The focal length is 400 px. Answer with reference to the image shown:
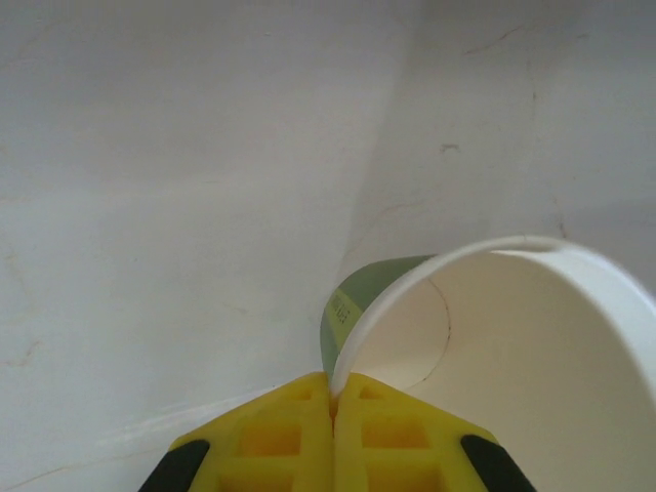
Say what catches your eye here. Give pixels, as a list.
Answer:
- green cup (375, 286)

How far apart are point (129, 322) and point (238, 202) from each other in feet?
0.224

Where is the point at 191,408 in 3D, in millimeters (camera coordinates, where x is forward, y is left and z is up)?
(177, 61, -72)

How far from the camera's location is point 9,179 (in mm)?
156

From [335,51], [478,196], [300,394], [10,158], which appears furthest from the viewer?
[478,196]

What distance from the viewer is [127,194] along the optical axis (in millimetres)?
166

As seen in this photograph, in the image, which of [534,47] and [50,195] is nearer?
[50,195]

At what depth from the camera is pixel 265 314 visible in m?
0.183

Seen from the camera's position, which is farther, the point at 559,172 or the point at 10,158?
the point at 559,172

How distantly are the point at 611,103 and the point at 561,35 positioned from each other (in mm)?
48

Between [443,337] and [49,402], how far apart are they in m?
0.170

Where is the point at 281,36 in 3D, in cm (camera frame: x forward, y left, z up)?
(17.8, 2.1, 9.3)

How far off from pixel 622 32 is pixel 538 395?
21.4cm

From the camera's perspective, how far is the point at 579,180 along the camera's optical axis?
22.0 cm

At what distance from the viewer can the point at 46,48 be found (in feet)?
0.514

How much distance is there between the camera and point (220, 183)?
6.90 inches

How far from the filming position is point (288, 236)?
184mm

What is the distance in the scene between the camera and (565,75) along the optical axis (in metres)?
0.215
